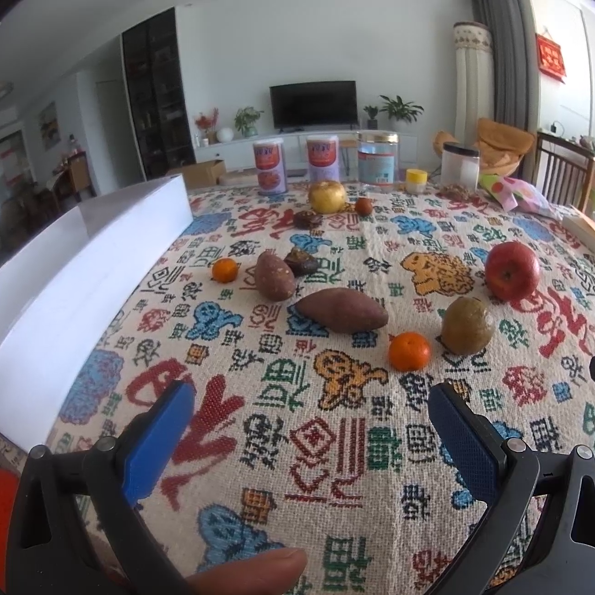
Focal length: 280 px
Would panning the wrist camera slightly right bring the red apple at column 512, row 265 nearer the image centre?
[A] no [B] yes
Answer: B
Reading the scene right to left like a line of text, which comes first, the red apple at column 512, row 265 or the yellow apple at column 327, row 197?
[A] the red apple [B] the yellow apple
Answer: A
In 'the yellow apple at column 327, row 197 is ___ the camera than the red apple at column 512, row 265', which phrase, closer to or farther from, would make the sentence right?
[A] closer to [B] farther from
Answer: B
